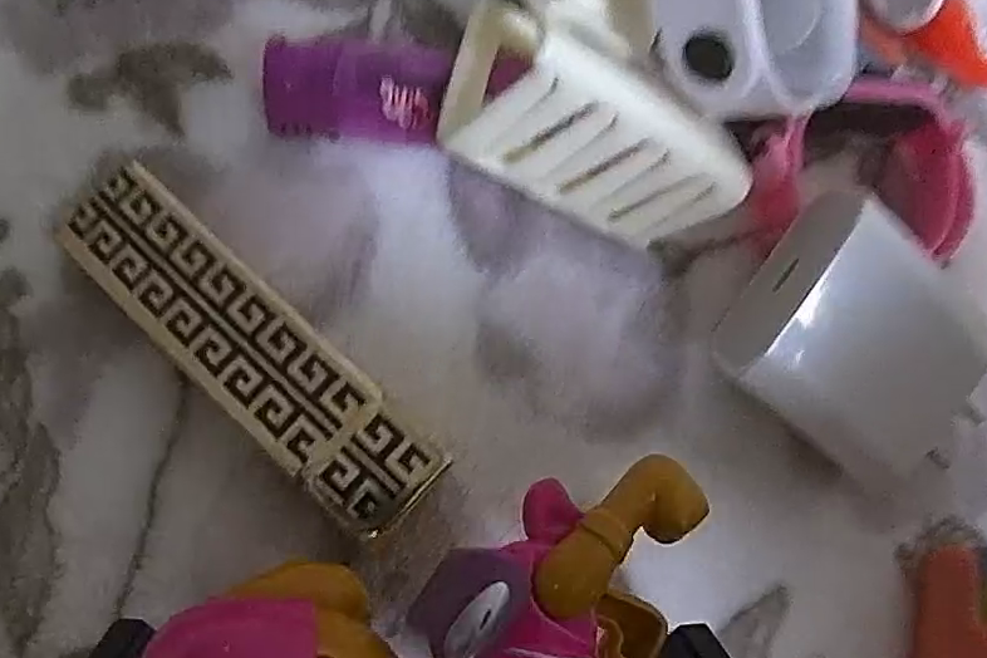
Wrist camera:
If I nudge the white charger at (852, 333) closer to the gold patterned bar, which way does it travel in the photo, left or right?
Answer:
Left.
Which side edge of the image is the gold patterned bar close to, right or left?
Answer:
Left.
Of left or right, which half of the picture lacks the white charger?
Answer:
Left.
